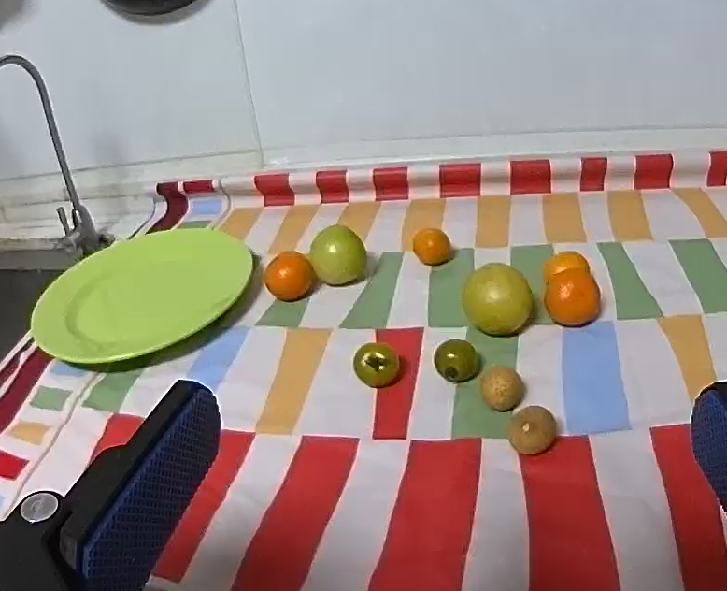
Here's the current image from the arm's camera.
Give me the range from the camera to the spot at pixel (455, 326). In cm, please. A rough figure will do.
42

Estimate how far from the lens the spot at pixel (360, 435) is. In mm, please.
350

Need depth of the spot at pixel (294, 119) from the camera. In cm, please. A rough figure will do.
62

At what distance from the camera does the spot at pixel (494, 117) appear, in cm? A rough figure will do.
57

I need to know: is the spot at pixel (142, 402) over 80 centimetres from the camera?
no

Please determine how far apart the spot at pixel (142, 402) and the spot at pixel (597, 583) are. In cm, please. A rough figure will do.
32

